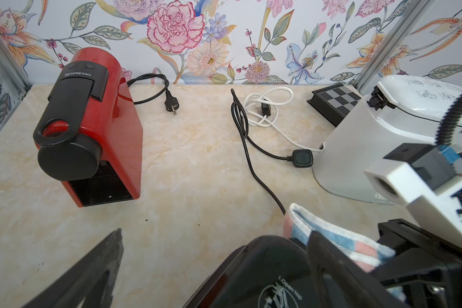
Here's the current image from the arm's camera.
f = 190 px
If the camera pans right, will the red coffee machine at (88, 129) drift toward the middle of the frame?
no
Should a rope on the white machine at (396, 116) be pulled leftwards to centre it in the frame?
yes
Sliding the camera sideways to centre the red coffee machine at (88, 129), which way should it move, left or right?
left
